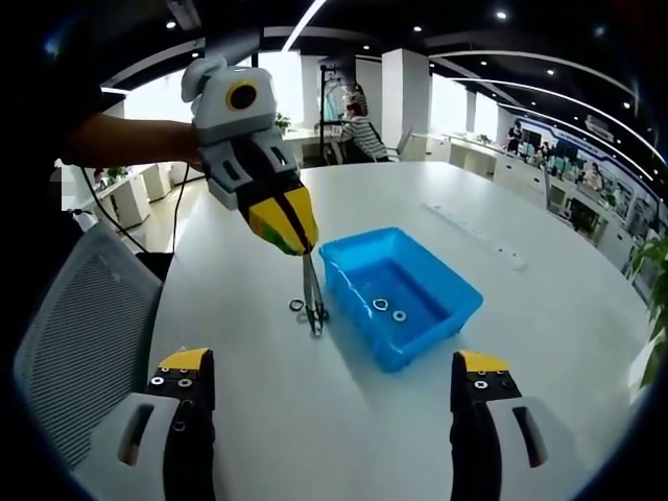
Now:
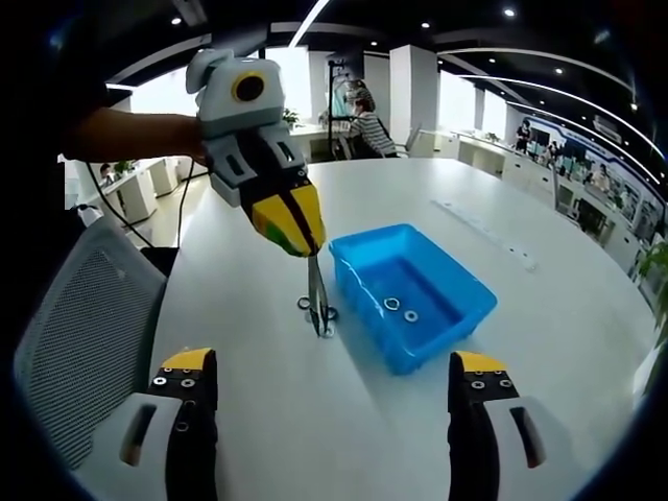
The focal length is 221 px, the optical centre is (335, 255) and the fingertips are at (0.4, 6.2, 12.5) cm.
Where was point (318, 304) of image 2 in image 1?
[313, 301]
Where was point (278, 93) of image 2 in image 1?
[270, 100]
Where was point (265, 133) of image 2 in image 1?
[259, 138]
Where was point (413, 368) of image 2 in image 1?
[402, 366]
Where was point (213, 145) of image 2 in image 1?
[209, 152]
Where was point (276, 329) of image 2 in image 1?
[269, 330]
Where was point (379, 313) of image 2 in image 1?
[368, 314]
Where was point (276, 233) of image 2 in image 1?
[271, 233]
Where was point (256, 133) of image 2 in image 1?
[250, 138]
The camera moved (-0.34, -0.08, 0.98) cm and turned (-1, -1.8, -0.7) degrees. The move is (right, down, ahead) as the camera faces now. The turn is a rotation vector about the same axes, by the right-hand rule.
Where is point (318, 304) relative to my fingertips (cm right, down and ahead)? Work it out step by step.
Match in image 1: (313, 301)
Lens distortion: small
With the camera's turn undone = (313, 301) rotated by (1, 1.8, 0.7) degrees = (320, 297)
Disparity in y = 297 - 304 = -7 px, too small to triangulate
Estimated depth ~ 17.6 cm
Right of the camera = (x - centre x) * depth / focal length = (318 - 335) * 17.6 / 221 = -1.4 cm
Down from the camera = (y - centre y) * depth / focal length = (304 - 255) * 17.6 / 221 = 3.9 cm
Offset = (right, down, depth) - fingertips = (-1.4, 3.9, 17.6) - (0.4, 6.2, 12.5) = (-1.8, -2.3, 5.1) cm
Is that point where the fingertips would close? no
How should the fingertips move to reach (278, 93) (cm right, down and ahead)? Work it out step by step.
Match in image 1: (270, 100)
Lens distortion: too large to triangulate
Estimated depth ~ 14.4 cm
Right of the camera ~ -4.8 cm
Down from the camera ~ -13.6 cm
Offset = (right, down, depth) - fingertips = (-4.8, -13.6, 14.4) - (0.4, 6.2, 12.5) = (-5.2, -19.8, 1.9) cm
Is that point where the fingertips would close? no
